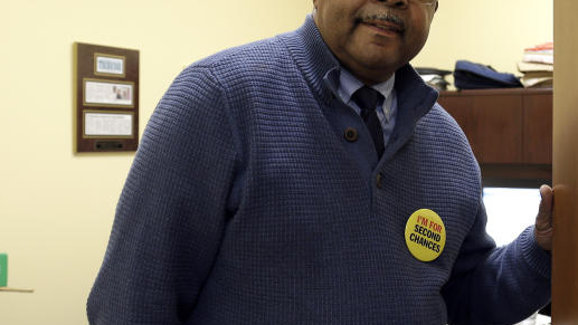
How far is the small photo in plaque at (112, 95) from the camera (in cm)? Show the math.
Edges: (83, 92), (134, 94)
Real size ≈ 21.3 cm
Size in the image = √((134 − 83)² + (94 − 92)²) = 51 px
Focal length ≈ 770 px
Distance = focal length × real size ÷ size in the image = 770 × 21.3 ÷ 51 = 321.6 cm
